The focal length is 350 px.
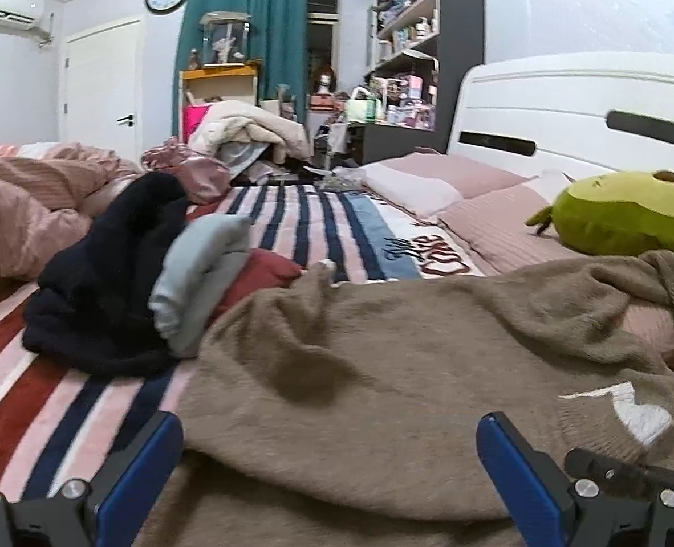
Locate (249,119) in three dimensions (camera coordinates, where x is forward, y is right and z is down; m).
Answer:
(1.721, -0.461, -0.841)

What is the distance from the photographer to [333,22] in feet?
8.59

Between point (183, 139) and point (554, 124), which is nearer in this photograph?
point (554, 124)

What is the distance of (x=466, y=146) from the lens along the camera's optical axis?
1.39 metres

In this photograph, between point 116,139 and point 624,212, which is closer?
point 624,212

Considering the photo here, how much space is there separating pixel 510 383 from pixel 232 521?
288 millimetres

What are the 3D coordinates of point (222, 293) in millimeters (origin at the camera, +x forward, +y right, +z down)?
(359, -121, 20)

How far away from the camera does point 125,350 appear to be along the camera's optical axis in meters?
0.31

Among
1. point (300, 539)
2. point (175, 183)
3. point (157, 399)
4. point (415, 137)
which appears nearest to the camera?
point (300, 539)

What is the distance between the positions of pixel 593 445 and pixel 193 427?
0.30m

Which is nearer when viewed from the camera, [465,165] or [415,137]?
[465,165]

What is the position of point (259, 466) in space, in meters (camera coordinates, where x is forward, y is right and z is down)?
(0.183, -0.047, 0.114)

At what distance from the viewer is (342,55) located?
2735mm

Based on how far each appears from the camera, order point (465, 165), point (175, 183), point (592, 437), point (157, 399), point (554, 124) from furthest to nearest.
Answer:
point (465, 165)
point (554, 124)
point (175, 183)
point (157, 399)
point (592, 437)

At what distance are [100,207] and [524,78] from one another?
4.765 ft

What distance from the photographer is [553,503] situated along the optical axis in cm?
5.7

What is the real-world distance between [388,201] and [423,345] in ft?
2.73

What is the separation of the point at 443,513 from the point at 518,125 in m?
1.25

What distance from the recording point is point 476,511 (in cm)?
16.5

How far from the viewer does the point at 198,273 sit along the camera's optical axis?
1.116ft

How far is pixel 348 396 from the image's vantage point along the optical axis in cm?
28.8

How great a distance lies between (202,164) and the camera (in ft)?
3.35

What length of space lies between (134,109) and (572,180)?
3.30 meters
